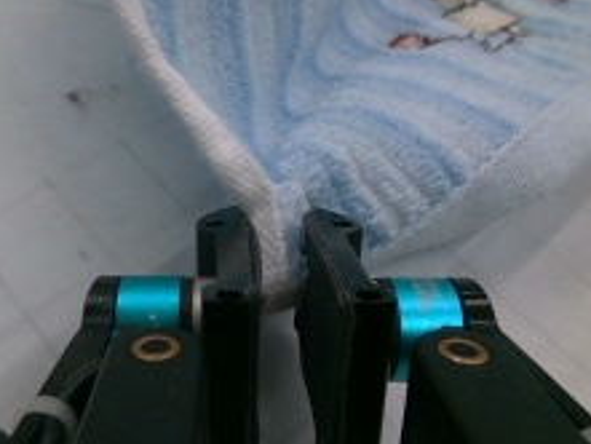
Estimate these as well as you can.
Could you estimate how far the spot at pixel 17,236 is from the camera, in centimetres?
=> 11.3 cm.
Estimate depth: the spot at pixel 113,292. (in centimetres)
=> 7.8 cm.
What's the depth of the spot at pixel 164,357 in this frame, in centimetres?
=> 6.5 cm.
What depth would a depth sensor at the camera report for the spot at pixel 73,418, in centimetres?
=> 6.3 cm.
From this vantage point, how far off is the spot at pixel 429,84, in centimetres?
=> 14.5 cm.
